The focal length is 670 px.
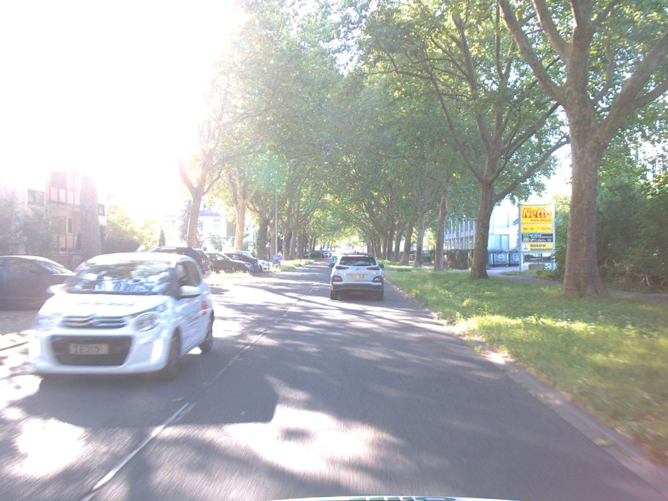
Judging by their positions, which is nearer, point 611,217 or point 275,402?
point 275,402

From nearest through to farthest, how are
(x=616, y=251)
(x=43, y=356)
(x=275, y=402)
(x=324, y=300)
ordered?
(x=275, y=402) → (x=43, y=356) → (x=324, y=300) → (x=616, y=251)

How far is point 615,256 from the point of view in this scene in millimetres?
32334

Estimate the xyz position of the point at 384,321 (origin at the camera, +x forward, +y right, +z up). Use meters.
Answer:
(15.44, 1.16, -1.56)

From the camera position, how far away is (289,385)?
793 centimetres

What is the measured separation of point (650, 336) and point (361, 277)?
12.1 m

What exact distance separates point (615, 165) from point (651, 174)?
6.94 meters

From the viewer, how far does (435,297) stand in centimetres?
2101

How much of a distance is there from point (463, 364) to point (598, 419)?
317 centimetres

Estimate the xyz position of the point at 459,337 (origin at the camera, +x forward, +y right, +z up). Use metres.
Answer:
(12.57, 2.36, -1.55)

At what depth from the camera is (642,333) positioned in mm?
10812

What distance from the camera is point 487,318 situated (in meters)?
13.6

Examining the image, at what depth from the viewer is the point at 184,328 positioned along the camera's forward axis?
8.66 metres

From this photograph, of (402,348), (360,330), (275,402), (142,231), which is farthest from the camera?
(142,231)

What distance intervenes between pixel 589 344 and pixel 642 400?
3405 mm

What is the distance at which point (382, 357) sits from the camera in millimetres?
10018

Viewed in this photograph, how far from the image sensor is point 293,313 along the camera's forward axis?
1716 cm

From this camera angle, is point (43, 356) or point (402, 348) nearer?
point (43, 356)

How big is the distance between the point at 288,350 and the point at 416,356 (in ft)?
6.63

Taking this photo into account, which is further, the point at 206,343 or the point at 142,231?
the point at 142,231

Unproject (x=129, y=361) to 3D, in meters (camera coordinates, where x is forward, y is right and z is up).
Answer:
(8.24, -2.46, -1.28)

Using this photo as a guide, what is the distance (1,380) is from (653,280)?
26.8 metres

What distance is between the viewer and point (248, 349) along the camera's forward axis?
1081 cm
